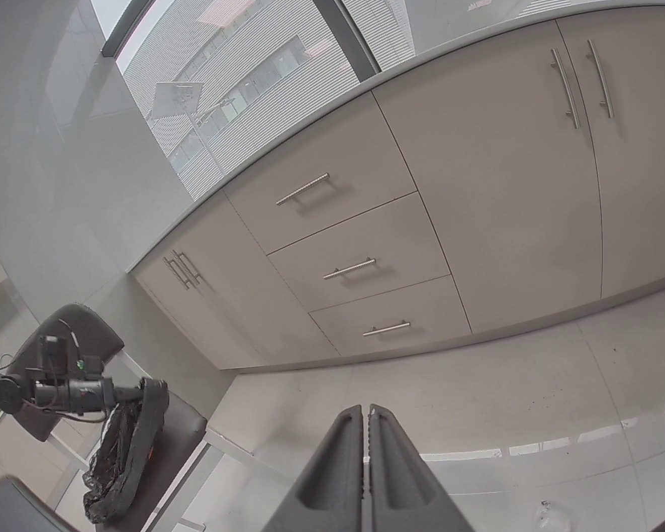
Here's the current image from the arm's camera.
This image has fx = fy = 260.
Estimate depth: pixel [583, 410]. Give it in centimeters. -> Looks like 39.0 cm.
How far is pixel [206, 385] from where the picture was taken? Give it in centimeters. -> The camera is 121.6 cm from pixel [206, 385].
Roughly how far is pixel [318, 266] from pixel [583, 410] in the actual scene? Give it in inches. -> Straight line: 30.5 in.
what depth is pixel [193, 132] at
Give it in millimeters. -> Roughly 1172 mm from the viewpoint.
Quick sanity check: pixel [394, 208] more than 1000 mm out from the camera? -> No
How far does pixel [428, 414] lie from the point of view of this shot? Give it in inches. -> Roughly 25.5 in.
